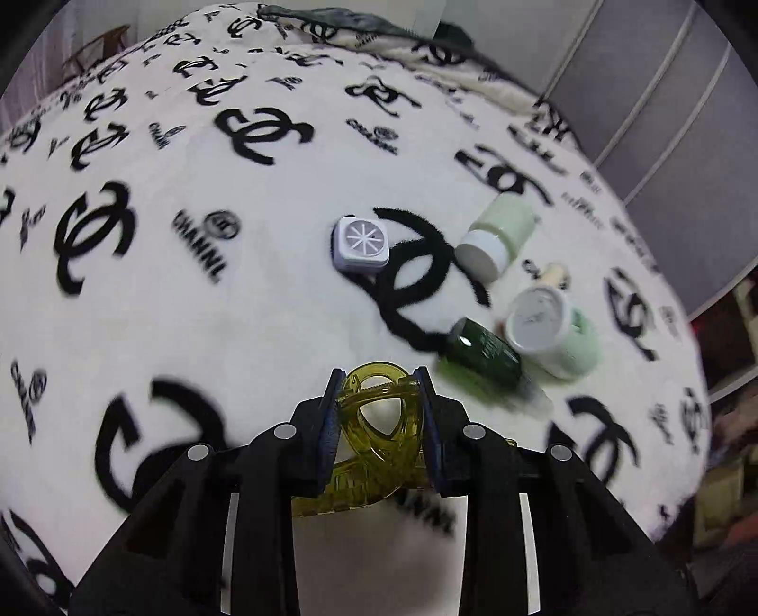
Would a person carrying the white square cap seen at (361, 244) over to the pale green jar have to move it toward the right or the left side of the photo?
(A) left
(B) right
(B) right
On the screen, to get to the dark green bottle seen at (483, 353), which vertical direction does the white square cap seen at (361, 244) need to take?
(A) down
(B) up
(A) down
From the camera's view, to reach the white square cap seen at (361, 244), which way must the pale green bottle seen at (498, 237) travel horizontally?
(A) left
(B) right
(A) left
Seen from the wrist camera, is moving the dark green bottle seen at (483, 353) toward the white square cap seen at (361, 244) a move to the right or to the left?
(A) right
(B) left
(B) left
Is the white square cap seen at (361, 244) narrow enough to fit between gripper fingers opened all the way to 5 cm?
(A) Yes
(B) No
(A) Yes
